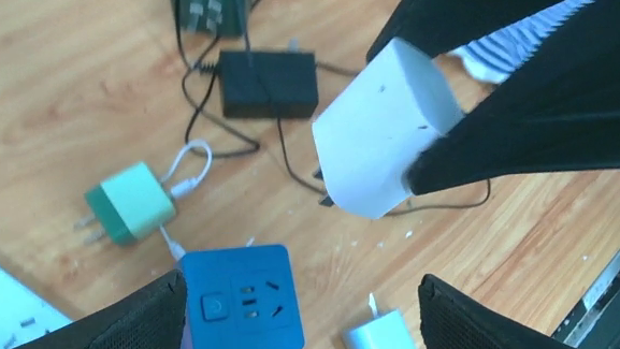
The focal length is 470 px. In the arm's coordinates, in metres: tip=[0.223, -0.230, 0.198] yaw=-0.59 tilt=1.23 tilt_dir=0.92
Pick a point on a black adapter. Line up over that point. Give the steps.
Black adapter: pixel (269, 87)
Spot straight below the gripper: (264, 319)
Offset right in the image ≈ 0.000 m
Offset up in the image ≈ 0.176 m
Image right, in the arm's axes = (cos(yaw), sin(yaw)) = (cos(-0.59), sin(-0.59)) = (0.831, -0.556)
Image up, in the arm's axes = (-sin(yaw), cos(yaw)) = (0.556, 0.831)
Move = offset right × image right + offset up × image up = 0.000 × (0.831, -0.556) + 0.176 × (0.556, 0.831) = (0.098, 0.146) m
Goal = tip + move = (0.223, -0.230) + (0.098, 0.146) = (0.321, -0.084) m
Length of the move = √(0.098² + 0.146²) = 0.176 m
Lined up before the move (within 0.02 m)? 0.176 ≥ 0.02, so no
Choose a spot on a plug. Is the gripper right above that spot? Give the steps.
Plug: pixel (379, 345)
Spot straight below the gripper: (264, 319)
Offset right in the image ≈ 0.086 m
Offset up in the image ≈ -0.004 m
Image right, in the arm's axes = (cos(yaw), sin(yaw)) = (cos(-0.59), sin(-0.59)) = (0.831, -0.556)
Image up, in the arm's axes = (-sin(yaw), cos(yaw)) = (0.556, 0.831)
Move = offset right × image right + offset up × image up = 0.086 × (0.831, -0.556) + (-0.004) × (0.556, 0.831) = (0.069, -0.051) m
Goal = tip + move = (0.223, -0.230) + (0.069, -0.051) = (0.292, -0.281) m
Length of the move = √(0.069² + (-0.051)²) = 0.086 m
Lined up (within 0.02 m)? 0.086 ≥ 0.02, so no
